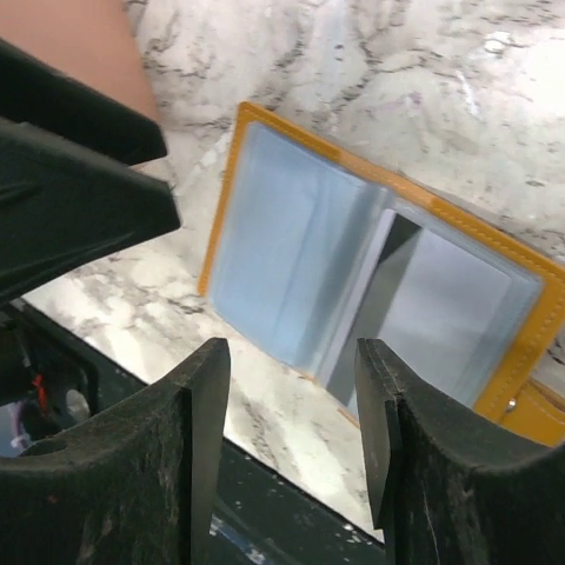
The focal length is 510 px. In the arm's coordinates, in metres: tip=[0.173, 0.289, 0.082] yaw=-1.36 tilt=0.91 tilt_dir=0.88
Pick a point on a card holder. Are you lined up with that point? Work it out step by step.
Card holder: at (349, 258)
Spot straight below the gripper: (393, 307)
Gap right in the picture ≈ -0.020 m
Gap up in the picture ≈ 0.018 m
Picture right, in the arm's axes = (cos(yaw), sin(yaw)) = (cos(-1.36), sin(-1.36)) = (0.209, -0.978)
Picture up, in the arm's axes = (-sin(yaw), cos(yaw)) = (0.978, 0.209)
Move = gap right * picture right + gap up * picture up = -0.020 * (0.209, -0.978) + 0.018 * (0.978, 0.209) = (0.013, 0.023) m
Goal = tip + move = (0.173, 0.289) + (0.013, 0.023) = (0.186, 0.312) m
Distance to move = sqrt(0.013^2 + 0.023^2) = 0.026 m
Lined up (within 0.02 m)? 0.026 >= 0.02, so no
